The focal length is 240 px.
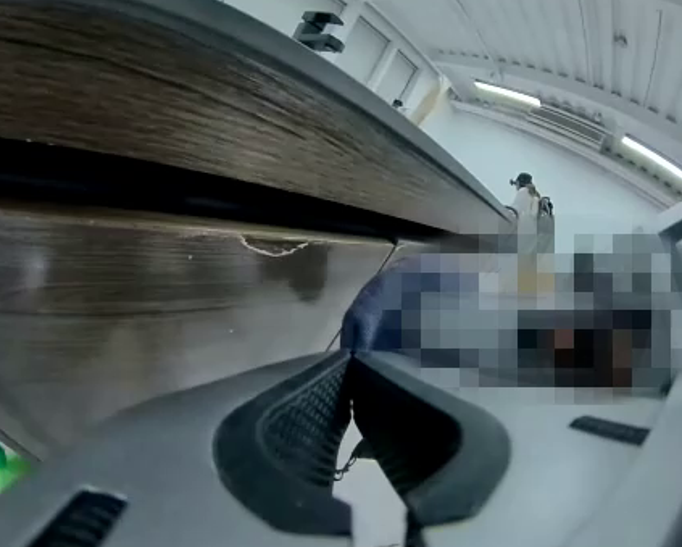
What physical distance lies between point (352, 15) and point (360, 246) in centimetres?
423.8

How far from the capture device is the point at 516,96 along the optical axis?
2543mm

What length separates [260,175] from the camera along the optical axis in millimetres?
105

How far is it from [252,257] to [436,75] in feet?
17.695

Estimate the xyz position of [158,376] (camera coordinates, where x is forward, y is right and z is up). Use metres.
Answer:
(0.162, -0.140, -0.085)

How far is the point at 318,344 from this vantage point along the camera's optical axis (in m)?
0.272

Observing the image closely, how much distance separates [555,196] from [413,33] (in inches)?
140.65

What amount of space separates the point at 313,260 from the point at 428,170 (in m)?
0.113

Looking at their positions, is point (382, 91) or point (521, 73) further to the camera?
point (382, 91)

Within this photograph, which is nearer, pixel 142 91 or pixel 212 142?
pixel 142 91

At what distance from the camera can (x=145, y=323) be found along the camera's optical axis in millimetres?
125

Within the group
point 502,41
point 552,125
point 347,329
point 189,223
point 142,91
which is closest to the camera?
point 142,91

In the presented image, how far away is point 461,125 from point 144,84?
5.465 m

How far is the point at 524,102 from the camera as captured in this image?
2699 mm

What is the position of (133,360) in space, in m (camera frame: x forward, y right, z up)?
(0.138, -0.143, -0.065)

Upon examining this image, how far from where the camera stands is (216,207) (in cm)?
11.1

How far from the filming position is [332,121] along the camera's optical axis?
0.345 ft

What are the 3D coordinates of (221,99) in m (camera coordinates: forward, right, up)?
(0.074, -0.047, 0.066)

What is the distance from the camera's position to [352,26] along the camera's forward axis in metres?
2.463

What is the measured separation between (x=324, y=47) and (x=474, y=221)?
1.254 ft

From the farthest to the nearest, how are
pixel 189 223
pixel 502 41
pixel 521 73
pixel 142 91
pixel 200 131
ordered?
pixel 521 73 → pixel 502 41 → pixel 189 223 → pixel 200 131 → pixel 142 91

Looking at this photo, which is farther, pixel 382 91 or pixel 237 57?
pixel 382 91

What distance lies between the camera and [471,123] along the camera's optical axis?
385.4 centimetres
